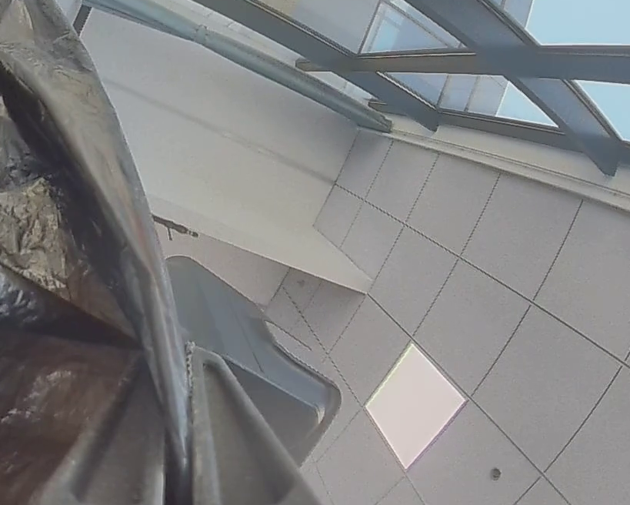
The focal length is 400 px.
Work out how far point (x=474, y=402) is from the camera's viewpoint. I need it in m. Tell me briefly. Point (x=474, y=402) has a depth from the camera of 2.46 metres.
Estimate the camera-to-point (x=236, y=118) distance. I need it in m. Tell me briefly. The z-distance from the camera to point (x=236, y=118) is 3.32 metres.
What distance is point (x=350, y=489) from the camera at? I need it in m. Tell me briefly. The distance between the lens and point (x=350, y=489) is 2.91 metres.
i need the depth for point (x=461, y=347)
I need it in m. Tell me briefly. The camera sees point (x=461, y=347) at a depth of 2.67 metres.
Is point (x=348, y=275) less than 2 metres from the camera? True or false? false
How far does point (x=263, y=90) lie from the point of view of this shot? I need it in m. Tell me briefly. The range from the camera to point (x=263, y=90) is 3.34 metres.
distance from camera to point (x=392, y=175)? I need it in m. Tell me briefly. Seen from the camera, point (x=392, y=175) lies at a depth of 3.67 metres.
